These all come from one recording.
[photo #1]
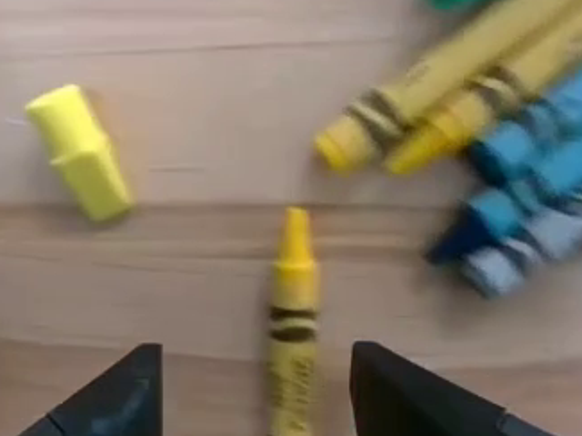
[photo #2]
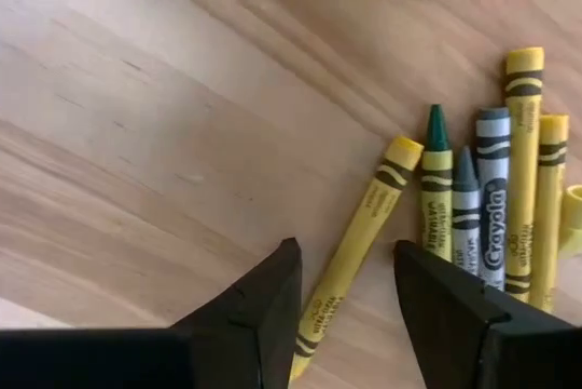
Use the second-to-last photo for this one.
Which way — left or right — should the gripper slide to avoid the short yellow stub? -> right
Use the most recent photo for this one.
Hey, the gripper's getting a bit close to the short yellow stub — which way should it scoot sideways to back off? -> left
